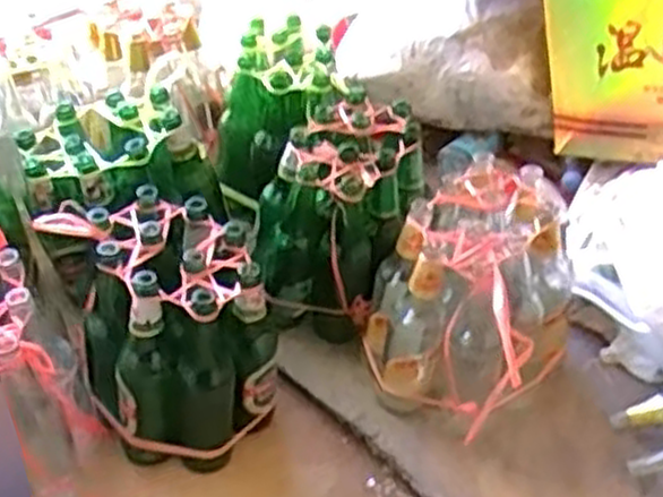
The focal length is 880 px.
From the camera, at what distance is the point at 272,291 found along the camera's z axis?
114.7cm

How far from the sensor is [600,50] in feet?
4.005

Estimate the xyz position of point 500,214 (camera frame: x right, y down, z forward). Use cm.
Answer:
(20.3, -4.1, 106.5)

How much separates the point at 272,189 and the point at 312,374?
0.246 m

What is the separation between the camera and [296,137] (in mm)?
1087

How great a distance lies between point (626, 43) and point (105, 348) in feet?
2.585

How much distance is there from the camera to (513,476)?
106.1 cm

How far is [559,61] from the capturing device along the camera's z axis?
50.20 inches

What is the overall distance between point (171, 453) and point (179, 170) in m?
0.353

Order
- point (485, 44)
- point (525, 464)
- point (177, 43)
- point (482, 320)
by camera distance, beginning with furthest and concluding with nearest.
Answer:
point (485, 44), point (177, 43), point (525, 464), point (482, 320)

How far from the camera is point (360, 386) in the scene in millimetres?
1123

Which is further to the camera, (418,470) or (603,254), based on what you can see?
(603,254)

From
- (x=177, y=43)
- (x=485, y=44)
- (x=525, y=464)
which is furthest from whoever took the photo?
(x=485, y=44)

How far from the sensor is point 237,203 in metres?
1.312

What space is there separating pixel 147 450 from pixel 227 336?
162 mm

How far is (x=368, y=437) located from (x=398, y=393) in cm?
6.5

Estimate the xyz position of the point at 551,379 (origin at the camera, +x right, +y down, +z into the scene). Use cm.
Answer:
(28.2, 16.8, 115.1)

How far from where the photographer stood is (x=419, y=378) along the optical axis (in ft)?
3.476

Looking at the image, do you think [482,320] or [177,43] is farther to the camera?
[177,43]

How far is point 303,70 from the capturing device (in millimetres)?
1203

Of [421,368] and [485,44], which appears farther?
[485,44]

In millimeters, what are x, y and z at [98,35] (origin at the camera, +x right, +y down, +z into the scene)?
(-365, -334, 1349)

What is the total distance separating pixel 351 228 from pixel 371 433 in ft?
0.816
